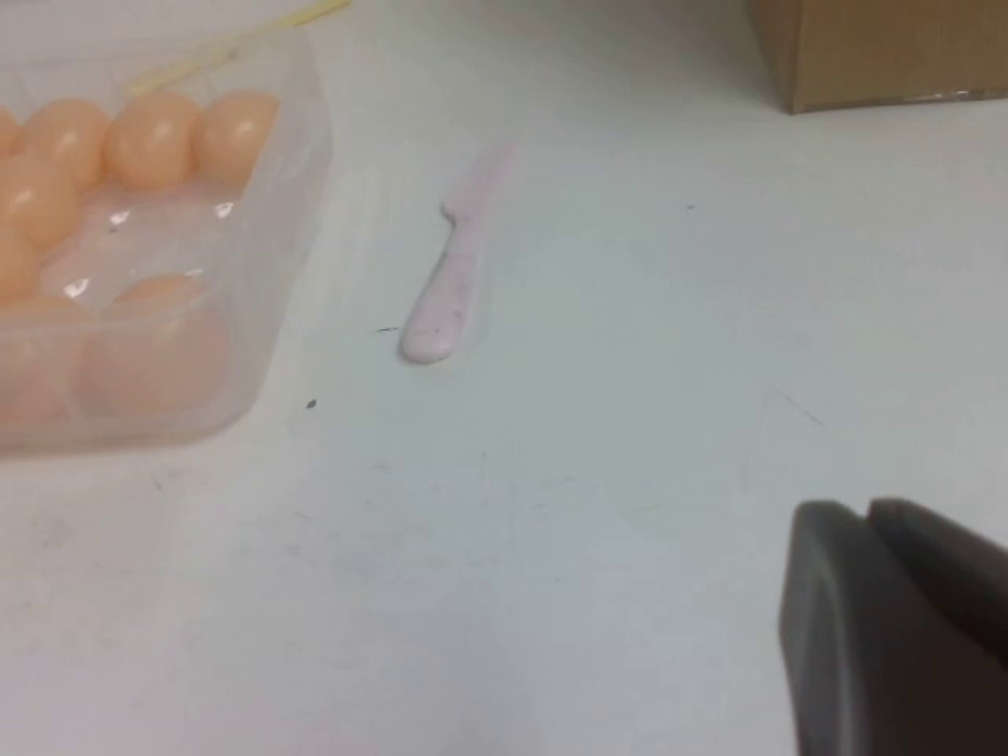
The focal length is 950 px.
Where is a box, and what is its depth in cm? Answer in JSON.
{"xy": [838, 54], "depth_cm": 42.9}
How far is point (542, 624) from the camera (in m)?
0.26
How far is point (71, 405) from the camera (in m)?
0.32
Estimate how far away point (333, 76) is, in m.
0.57
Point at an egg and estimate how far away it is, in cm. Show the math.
Pixel: (148, 142)
Edges: (107, 136), (190, 144)
Span in the image = sqrt((190 - 107)^2 + (144 - 136)^2) = 83 px
True span: about 3.9 cm
Depth = focal length * true span / span in the image = 950 * 3.9 / 83 = 44.6 cm
